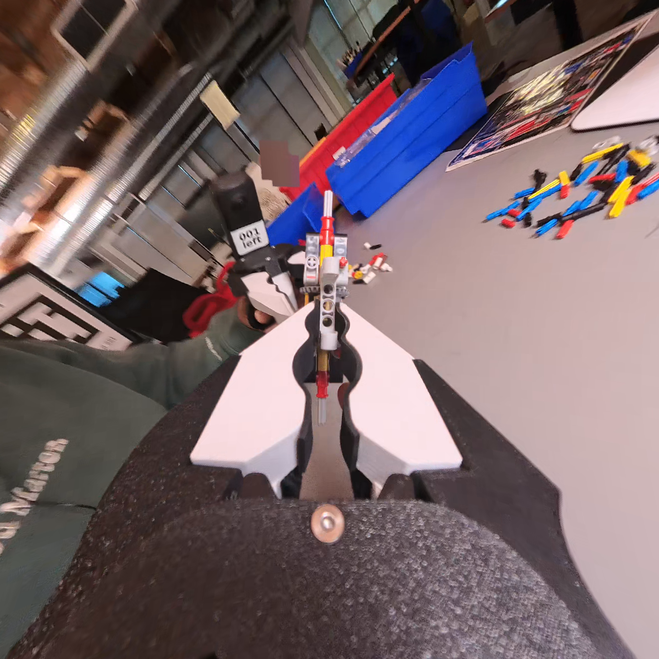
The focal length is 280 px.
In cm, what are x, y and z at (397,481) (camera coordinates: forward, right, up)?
(5.9, 1.5, -3.2)

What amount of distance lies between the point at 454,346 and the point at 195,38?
6034mm

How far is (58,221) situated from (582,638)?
6.39m

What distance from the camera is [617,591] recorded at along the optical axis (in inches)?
3.76

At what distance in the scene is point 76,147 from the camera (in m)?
3.96

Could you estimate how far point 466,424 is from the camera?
0.237 feet

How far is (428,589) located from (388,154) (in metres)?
0.57

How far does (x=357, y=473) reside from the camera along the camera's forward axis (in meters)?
0.19

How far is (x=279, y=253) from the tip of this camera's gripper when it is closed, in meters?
0.17

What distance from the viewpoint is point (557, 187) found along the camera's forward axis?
0.784 feet

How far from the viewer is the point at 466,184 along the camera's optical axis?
36.5 centimetres

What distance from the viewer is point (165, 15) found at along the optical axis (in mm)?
2733

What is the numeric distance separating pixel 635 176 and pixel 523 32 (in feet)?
16.99

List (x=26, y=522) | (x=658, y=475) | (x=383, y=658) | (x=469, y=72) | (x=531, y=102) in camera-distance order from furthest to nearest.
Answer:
(x=469, y=72) → (x=531, y=102) → (x=26, y=522) → (x=658, y=475) → (x=383, y=658)

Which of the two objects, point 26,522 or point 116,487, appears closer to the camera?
point 116,487

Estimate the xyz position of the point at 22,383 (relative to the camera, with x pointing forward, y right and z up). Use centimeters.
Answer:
(27.8, -30.9, -5.5)

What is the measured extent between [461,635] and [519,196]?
33.0cm

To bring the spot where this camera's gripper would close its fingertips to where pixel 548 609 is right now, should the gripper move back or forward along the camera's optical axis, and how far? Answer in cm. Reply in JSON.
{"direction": "back", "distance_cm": 11.2}

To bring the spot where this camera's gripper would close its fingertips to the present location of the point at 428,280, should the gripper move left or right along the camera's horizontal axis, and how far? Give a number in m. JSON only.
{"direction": "right", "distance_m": 0.102}

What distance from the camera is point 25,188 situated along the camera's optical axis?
9.860 ft

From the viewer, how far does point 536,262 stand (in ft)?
0.68

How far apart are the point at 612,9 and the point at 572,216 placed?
341.6 centimetres

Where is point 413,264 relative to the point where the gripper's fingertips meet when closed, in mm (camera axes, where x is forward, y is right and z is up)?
(172, 98, 61)

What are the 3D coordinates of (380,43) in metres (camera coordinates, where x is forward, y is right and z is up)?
(2.597, 0.476, 2.684)

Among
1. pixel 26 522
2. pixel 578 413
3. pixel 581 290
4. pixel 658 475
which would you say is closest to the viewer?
pixel 658 475

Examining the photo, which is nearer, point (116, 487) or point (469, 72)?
point (116, 487)

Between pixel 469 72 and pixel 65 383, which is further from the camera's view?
pixel 469 72
